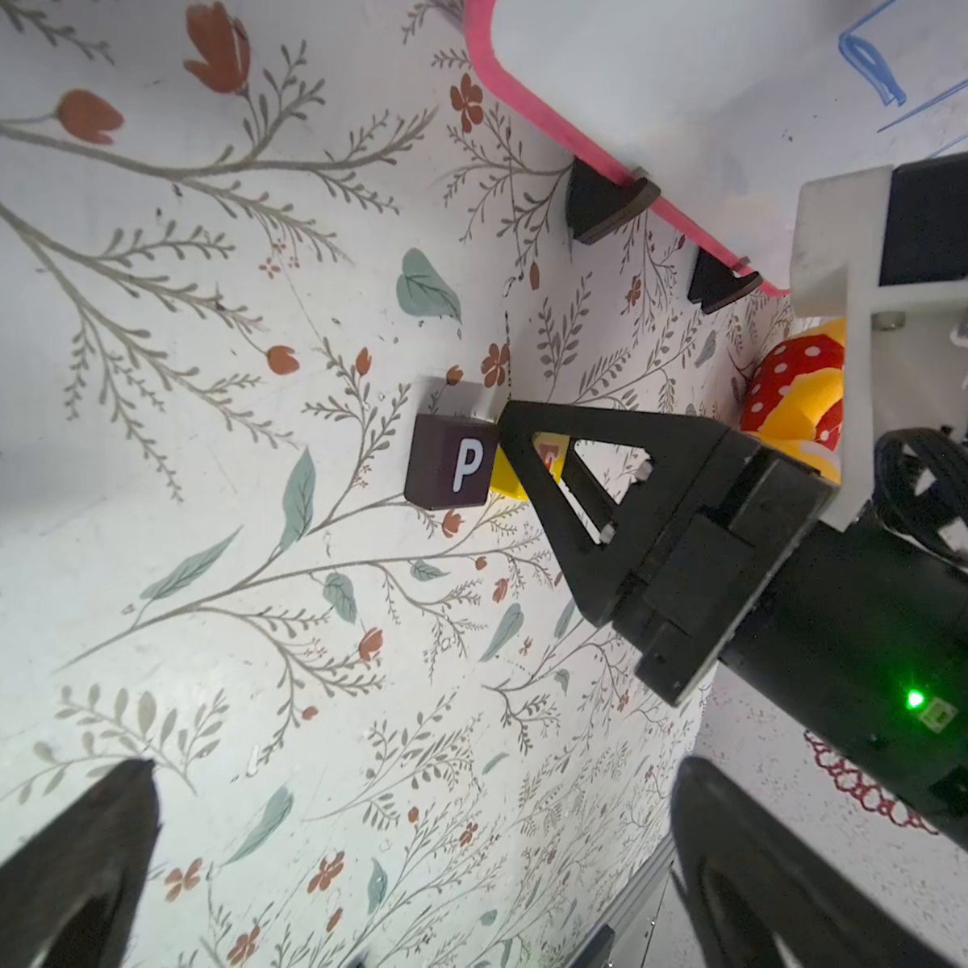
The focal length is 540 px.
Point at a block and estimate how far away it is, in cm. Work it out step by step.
Pixel: (452, 461)
Edge pixels: (444, 508), (458, 417)
Size in pixels = sqrt((458 - 444)^2 + (508 - 417)^2) = 92 px
Physical size ≈ 3.0 cm
Depth = focal length * physical size / size in pixels = 540 * 3.0 / 92 = 17.6 cm
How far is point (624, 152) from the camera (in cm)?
17.9
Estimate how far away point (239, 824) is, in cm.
17.9
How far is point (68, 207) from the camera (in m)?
0.108
